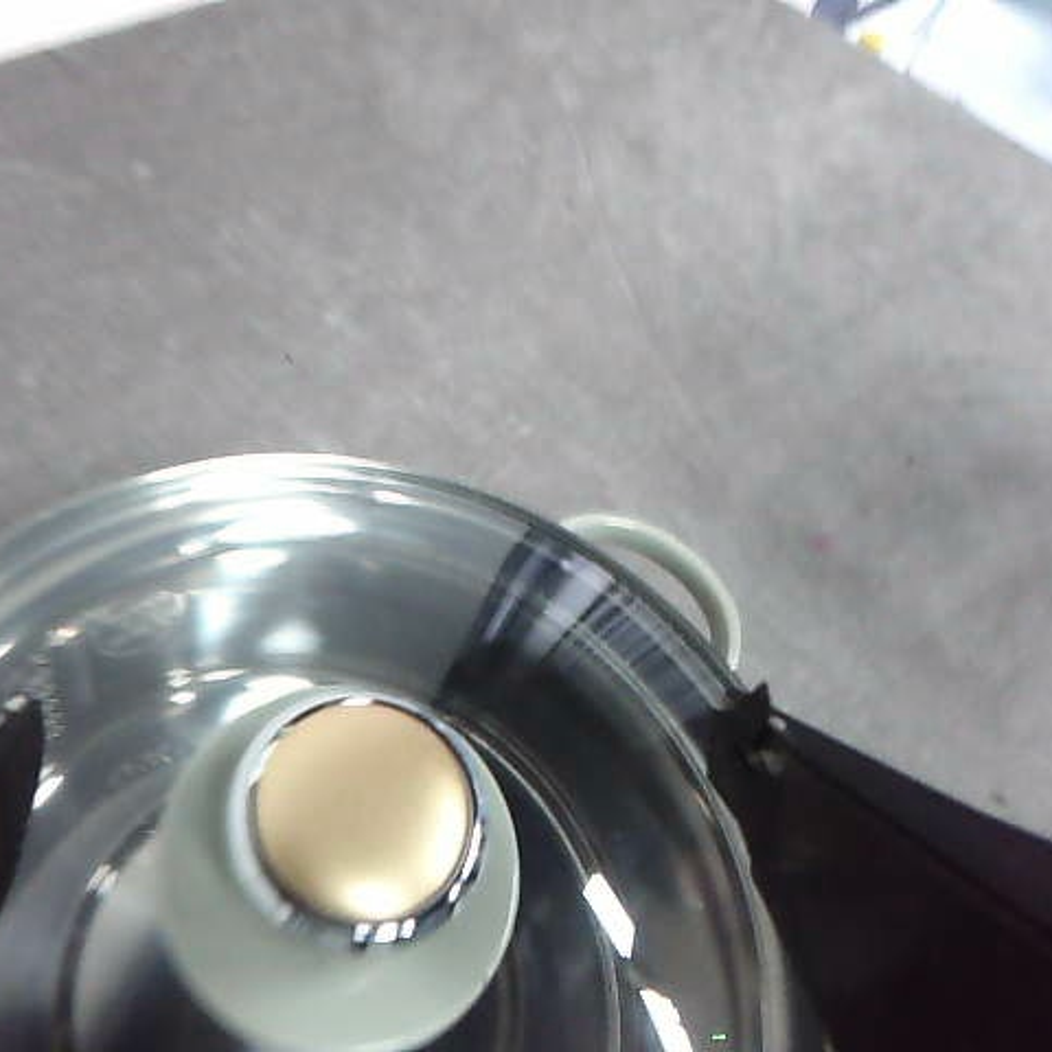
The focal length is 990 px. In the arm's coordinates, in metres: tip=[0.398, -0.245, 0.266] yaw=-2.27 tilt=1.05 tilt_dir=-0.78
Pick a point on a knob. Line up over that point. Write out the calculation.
Knob: at (362, 822)
Going straight down, the gripper lands at: (341, 883)
Offset right in the picture ≈ 0.004 m
Offset up in the picture ≈ 0.011 m
Picture right, in the arm's axes = (cos(yaw), sin(yaw)) = (cos(-2.27), sin(-2.27)) = (-0.644, -0.765)
Picture up, in the arm's axes = (-sin(yaw), cos(yaw)) = (0.765, -0.644)
Move = offset right × picture right + offset up × picture up = 0.004 × (-0.644, -0.765) + 0.011 × (0.765, -0.644) = (0.006, -0.010) m
Target = tip + move = (0.398, -0.245) + (0.006, -0.010) = (0.404, -0.255) m
Length of the move = √(0.006² + (-0.010)²) = 0.012 m
Lined up to begin with (within 0.02 m)? 0.012 < 0.02, so yes
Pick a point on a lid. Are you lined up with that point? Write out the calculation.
Lid: at (237, 570)
Going straight down, the gripper lands at: (341, 883)
Offset right in the picture ≈ -0.027 m
Offset up in the picture ≈ 0.117 m
Picture right, in the arm's axes = (cos(yaw), sin(yaw)) = (cos(-2.27), sin(-2.27)) = (-0.644, -0.765)
Picture up, in the arm's axes = (-sin(yaw), cos(yaw)) = (0.765, -0.644)
Move = offset right × picture right + offset up × picture up = -0.027 × (-0.644, -0.765) + 0.117 × (0.765, -0.644) = (0.107, -0.055) m
Target = tip + move = (0.398, -0.245) + (0.107, -0.055) = (0.505, -0.300) m
Length of the move = √(0.107² + (-0.055)²) = 0.120 m
Lined up (within 0.02 m)? 0.120 ≥ 0.02, so no
